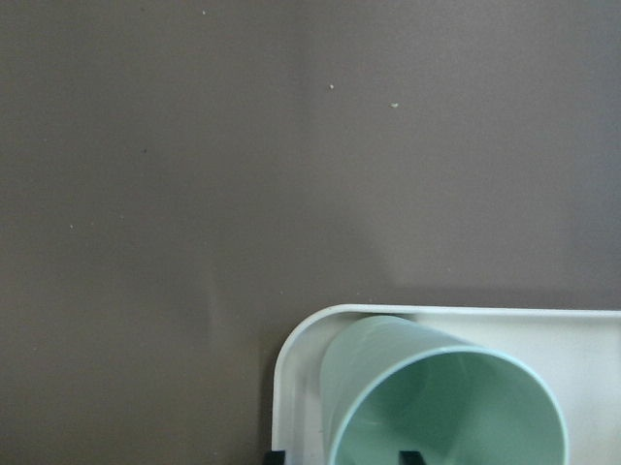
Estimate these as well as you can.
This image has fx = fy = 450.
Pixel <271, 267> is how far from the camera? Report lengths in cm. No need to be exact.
22 cm
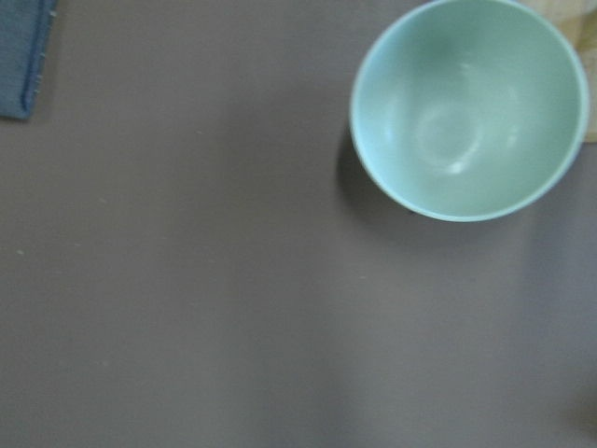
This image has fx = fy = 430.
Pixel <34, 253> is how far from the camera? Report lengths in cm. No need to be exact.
34 cm
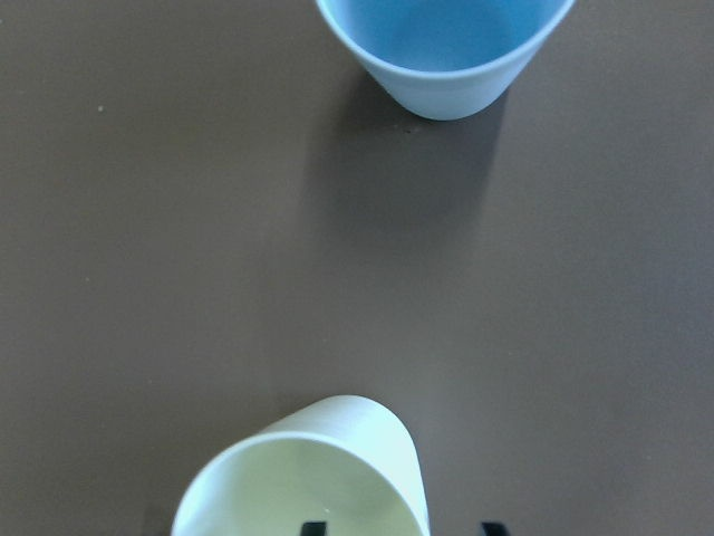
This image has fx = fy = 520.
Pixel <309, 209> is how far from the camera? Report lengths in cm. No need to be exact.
23 cm
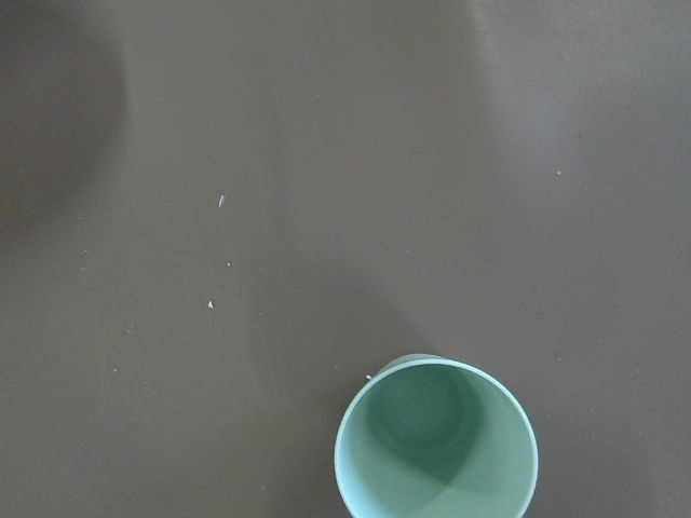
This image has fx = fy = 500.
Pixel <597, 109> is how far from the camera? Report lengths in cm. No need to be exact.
28 cm
